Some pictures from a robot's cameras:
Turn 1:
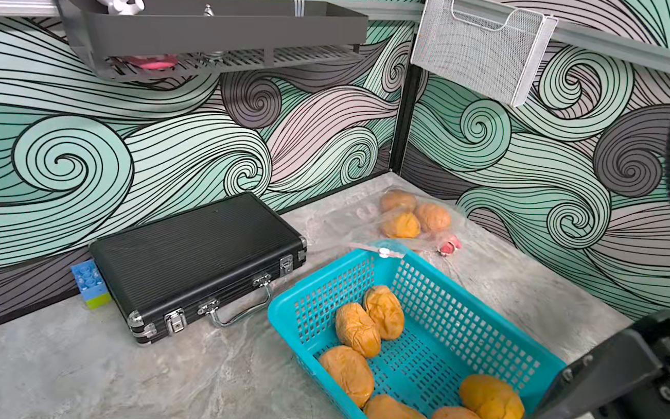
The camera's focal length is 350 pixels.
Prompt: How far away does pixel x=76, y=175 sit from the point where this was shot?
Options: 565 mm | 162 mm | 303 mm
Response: 565 mm

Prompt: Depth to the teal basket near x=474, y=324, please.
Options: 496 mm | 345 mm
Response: 496 mm

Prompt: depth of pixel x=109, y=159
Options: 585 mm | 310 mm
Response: 585 mm

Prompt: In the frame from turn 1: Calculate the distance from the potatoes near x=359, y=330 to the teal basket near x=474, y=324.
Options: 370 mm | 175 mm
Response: 175 mm

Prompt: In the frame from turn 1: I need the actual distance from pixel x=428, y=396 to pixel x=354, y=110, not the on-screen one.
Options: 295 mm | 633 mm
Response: 633 mm

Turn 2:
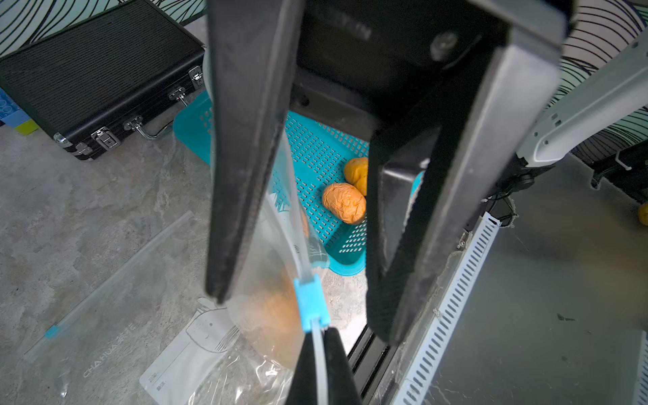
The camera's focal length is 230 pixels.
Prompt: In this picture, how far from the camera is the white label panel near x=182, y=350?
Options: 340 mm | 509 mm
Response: 340 mm

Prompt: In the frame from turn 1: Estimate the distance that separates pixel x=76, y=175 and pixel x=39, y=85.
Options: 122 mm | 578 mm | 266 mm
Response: 122 mm

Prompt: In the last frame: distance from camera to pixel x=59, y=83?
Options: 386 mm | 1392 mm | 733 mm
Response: 386 mm

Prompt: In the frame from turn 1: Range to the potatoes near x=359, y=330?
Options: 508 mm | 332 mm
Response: 508 mm

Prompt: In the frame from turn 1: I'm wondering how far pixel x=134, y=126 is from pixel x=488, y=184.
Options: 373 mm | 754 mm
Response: 754 mm

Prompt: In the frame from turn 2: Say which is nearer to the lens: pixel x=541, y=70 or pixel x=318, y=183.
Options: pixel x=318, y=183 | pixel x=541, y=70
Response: pixel x=541, y=70

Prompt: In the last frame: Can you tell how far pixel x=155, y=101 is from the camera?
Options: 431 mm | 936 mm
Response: 431 mm

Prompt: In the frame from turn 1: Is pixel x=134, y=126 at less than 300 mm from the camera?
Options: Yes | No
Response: No

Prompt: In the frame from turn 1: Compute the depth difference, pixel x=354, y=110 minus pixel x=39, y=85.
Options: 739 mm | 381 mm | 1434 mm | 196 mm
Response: 381 mm

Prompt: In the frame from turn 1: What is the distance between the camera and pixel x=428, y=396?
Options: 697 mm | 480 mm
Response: 480 mm

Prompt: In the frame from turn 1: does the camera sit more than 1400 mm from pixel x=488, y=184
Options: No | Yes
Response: No

